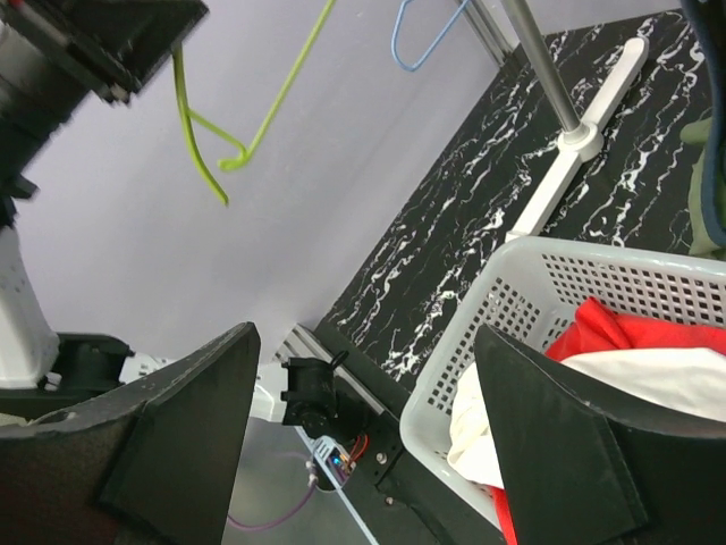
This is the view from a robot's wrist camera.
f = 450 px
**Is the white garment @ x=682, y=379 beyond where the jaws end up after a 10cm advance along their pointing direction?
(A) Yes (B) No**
(B)

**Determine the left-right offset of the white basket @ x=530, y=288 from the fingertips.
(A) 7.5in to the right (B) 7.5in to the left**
(A)

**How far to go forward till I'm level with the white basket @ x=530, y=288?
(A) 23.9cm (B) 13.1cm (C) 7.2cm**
(A)

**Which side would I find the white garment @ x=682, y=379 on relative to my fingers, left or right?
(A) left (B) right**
(B)

